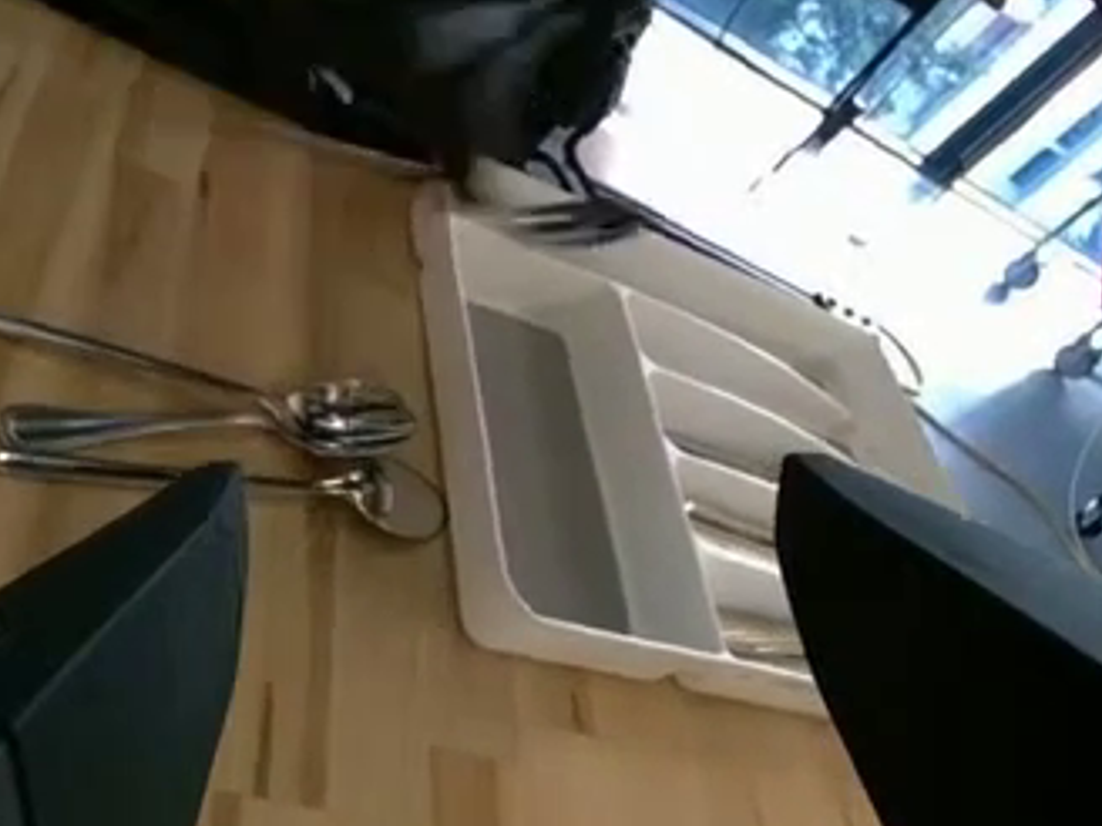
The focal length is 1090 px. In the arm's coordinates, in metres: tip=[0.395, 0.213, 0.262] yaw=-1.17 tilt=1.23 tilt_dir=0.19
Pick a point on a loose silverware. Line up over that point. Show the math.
Loose silverware: at (230, 428)
Going straight down, the gripper lands: below the image
Gap right in the image ≈ 0.053 m
Gap up in the image ≈ 0.243 m
Image right, in the arm's axes = (cos(yaw), sin(yaw)) = (cos(-1.17), sin(-1.17)) = (0.390, -0.921)
Image up, in the arm's axes = (-sin(yaw), cos(yaw)) = (0.921, 0.390)
Move = gap right * image right + gap up * image up = 0.053 * (0.390, -0.921) + 0.243 * (0.921, 0.390) = (0.244, 0.046) m
Target = tip + move = (0.395, 0.213) + (0.244, 0.046) = (0.639, 0.259) m
Length of the move = sqrt(0.244^2 + 0.046^2) = 0.248 m
Lined up already (within 0.02 m)? 0.248 >= 0.02, so no
